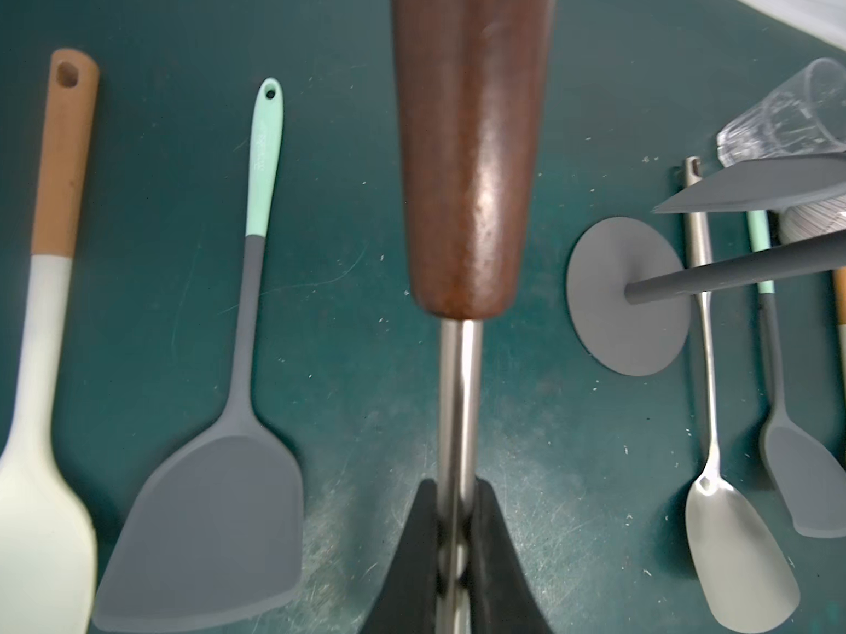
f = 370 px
How long do you think the brown wooden handle @ (73,69) is?
=> 12.2 cm.
Could you estimate how far the brown wooden handle @ (73,69) is from the camera?
=> 23.0 cm.
Out of the mint-handled utensil @ (824,502) and the spatula @ (204,564), which is closer in?
=> The spatula.
